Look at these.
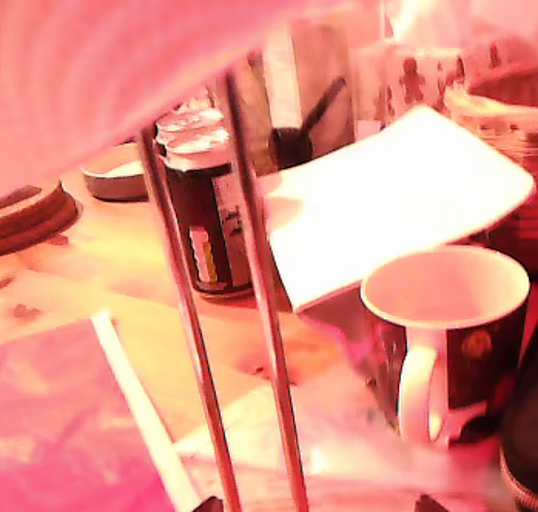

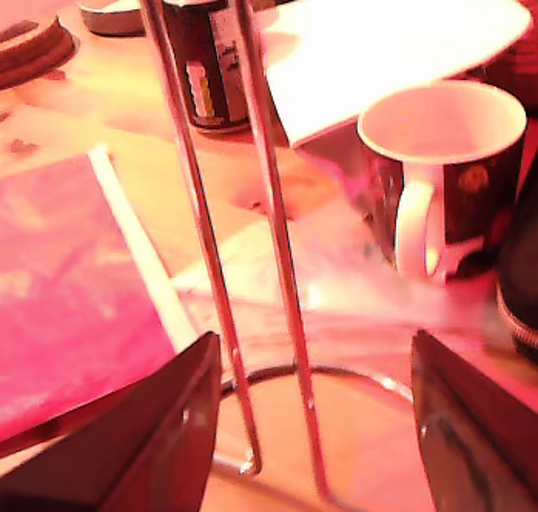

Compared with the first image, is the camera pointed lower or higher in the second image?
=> lower
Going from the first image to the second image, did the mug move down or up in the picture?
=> up
